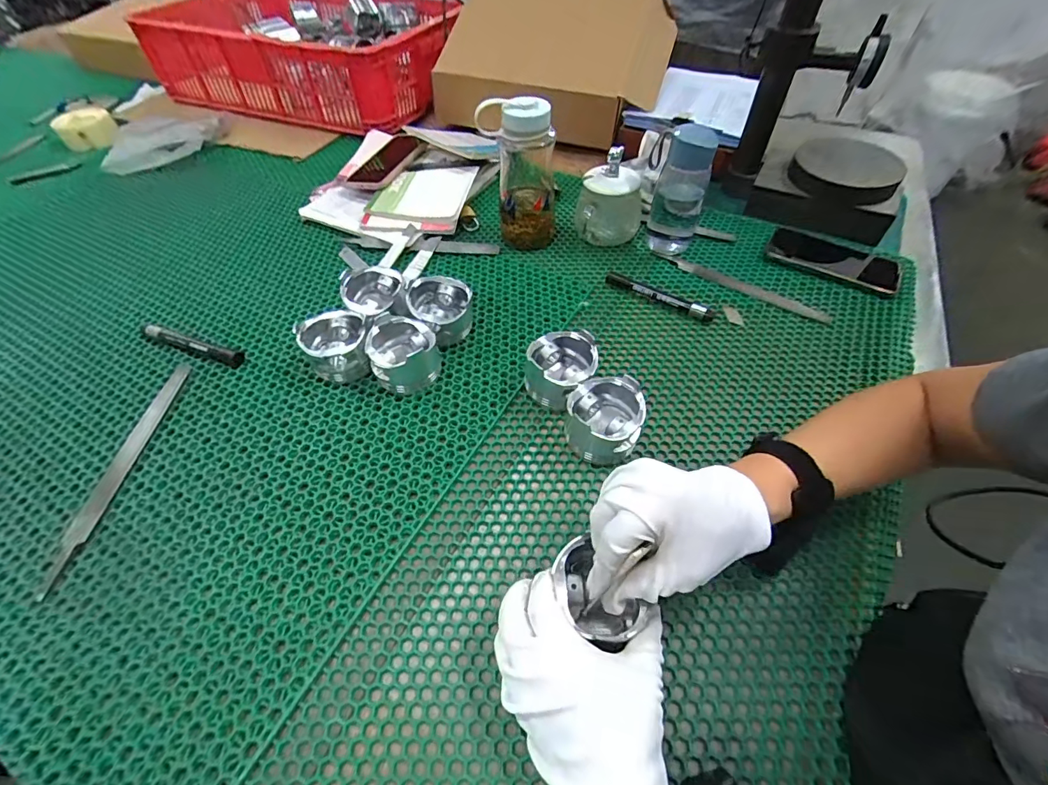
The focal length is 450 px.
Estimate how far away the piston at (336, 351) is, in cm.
49.7
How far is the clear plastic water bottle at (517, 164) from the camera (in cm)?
60.5
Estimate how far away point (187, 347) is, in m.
0.516
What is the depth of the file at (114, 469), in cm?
43.4
